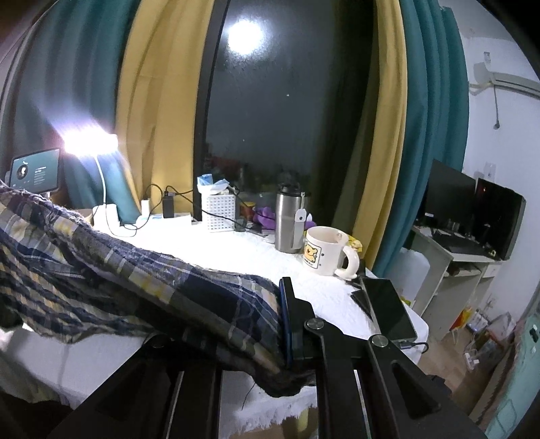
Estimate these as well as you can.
Question: Planning a pinch grasp: is the white basket at (218,205) narrower than the 43 mm finger gap?
Answer: no

Question: depth check: the mug at (325,242) vs the white basket at (218,205), which is farther
Answer: Looks like the white basket.

Question: Say how far the mug at (325,242) is from the white basket at (218,205).
Answer: Straight line: 327 mm.

